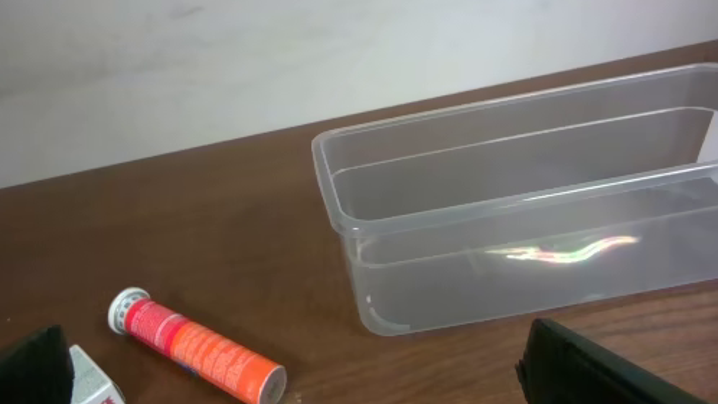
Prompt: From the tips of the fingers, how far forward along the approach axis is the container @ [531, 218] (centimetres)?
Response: 15.1 cm

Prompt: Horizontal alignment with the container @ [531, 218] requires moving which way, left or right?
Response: Right

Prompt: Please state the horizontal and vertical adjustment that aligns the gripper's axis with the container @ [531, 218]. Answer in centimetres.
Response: Right 12.6 cm, down 5.9 cm

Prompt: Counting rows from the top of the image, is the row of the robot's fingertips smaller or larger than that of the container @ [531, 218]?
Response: Larger

